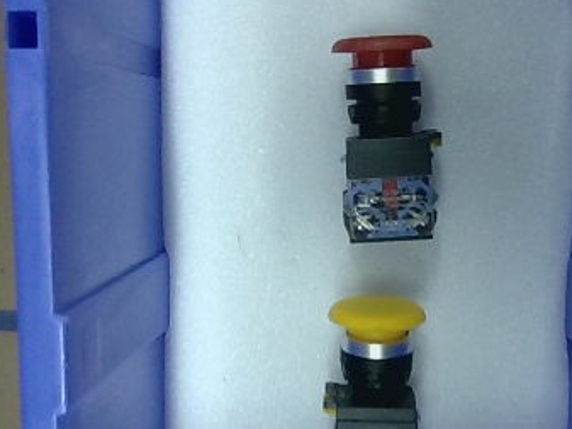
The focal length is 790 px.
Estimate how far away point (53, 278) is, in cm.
22.6
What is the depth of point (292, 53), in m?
0.321
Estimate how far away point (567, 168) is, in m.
0.323
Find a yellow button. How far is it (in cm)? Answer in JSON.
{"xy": [374, 319], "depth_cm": 30.7}
